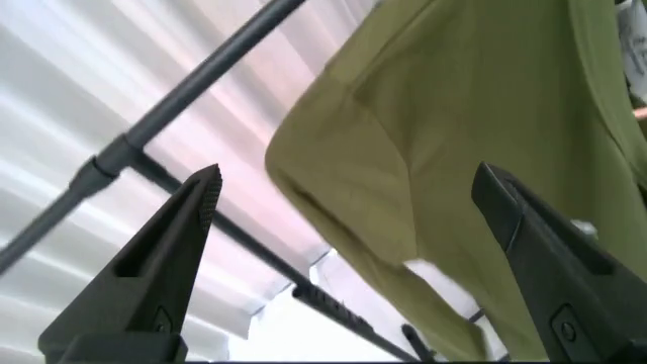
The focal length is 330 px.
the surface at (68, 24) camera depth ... 83.1 cm
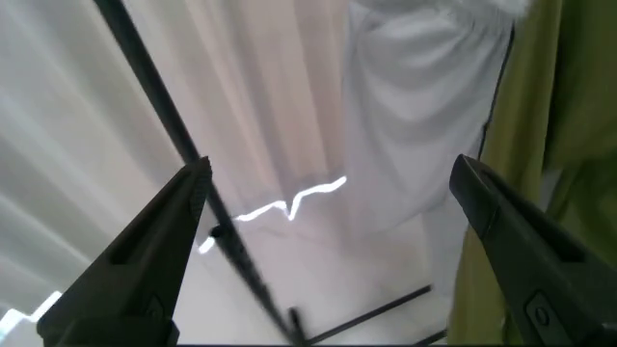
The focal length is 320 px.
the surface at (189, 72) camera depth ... 99.7 cm
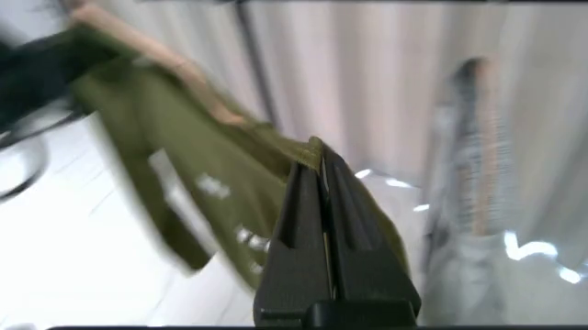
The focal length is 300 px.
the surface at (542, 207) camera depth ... 103.3 cm
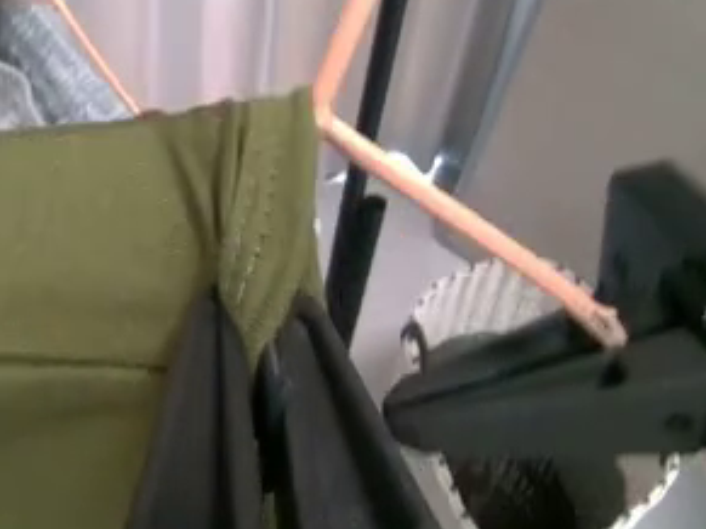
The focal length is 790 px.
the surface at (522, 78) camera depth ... 177.7 cm
